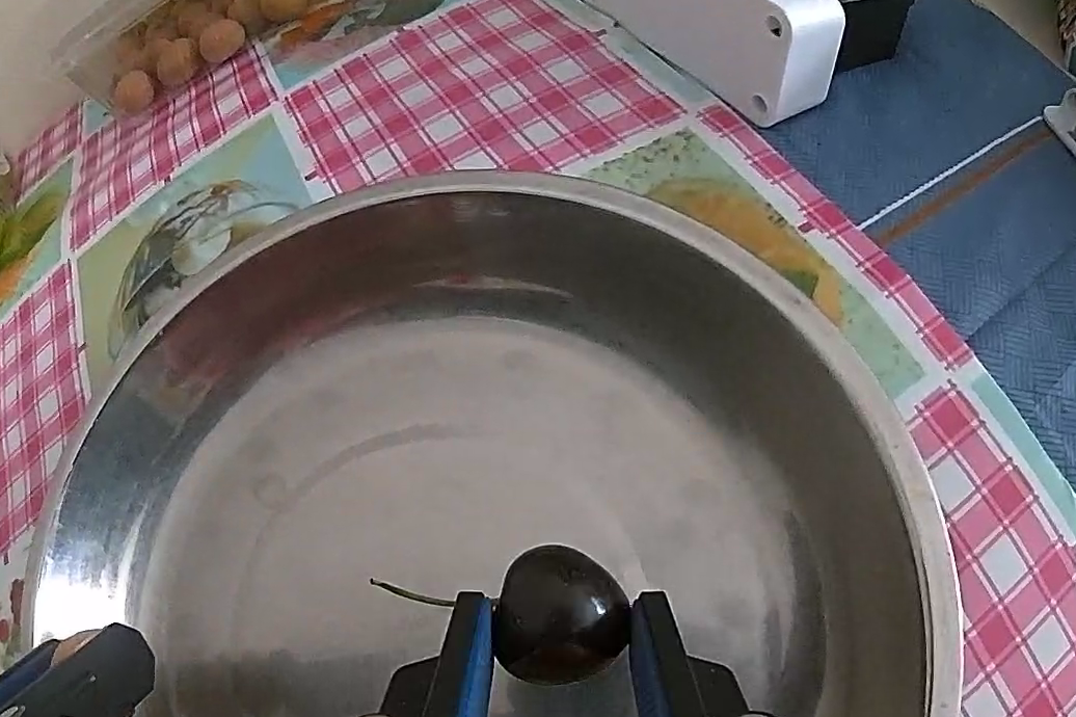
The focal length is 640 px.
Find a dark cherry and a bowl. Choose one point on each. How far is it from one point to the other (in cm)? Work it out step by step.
Dark cherry: at (565, 623), depth ≈ 11.4 cm
Bowl: at (455, 192), depth ≈ 15.5 cm
Offset across the image ≈ 10.3 cm
Depth offset = 15.5 − 11.4 = 4.1 cm
Straight-line distance = √(offset across the image² + depth offset²) = √(10.3² + 4.1²) = 11.1 cm
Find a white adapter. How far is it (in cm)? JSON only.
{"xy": [710, 11], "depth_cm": 17.3}
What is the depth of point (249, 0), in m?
0.253
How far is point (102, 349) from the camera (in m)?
0.202
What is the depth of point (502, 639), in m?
0.118
